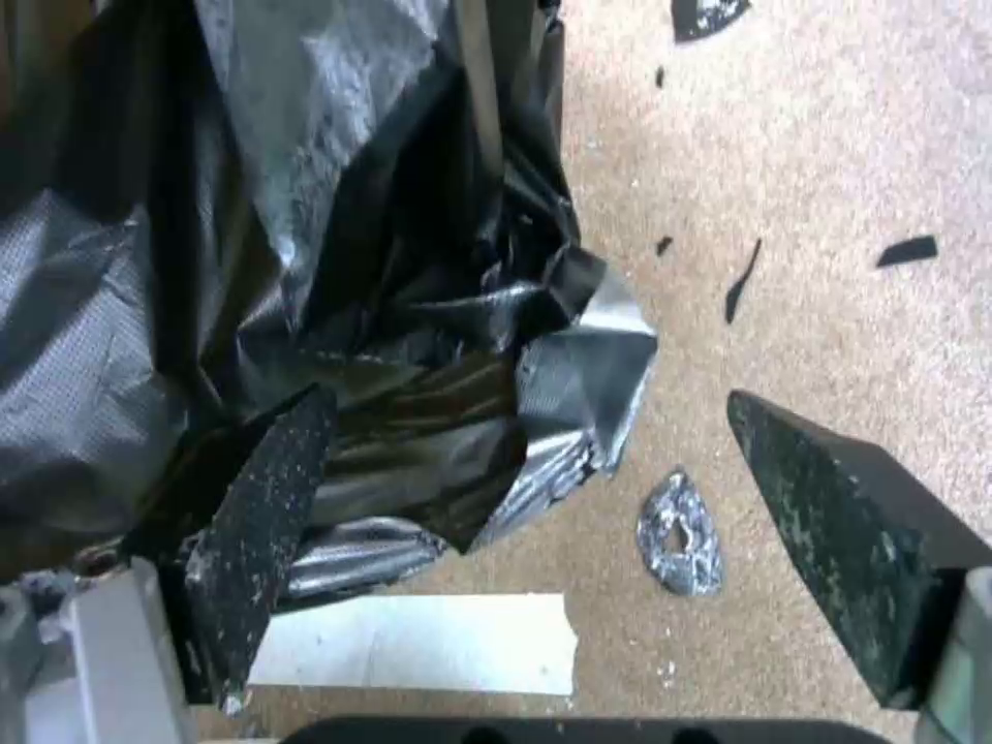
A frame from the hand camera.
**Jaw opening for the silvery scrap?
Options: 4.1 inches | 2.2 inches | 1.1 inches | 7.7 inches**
2.2 inches

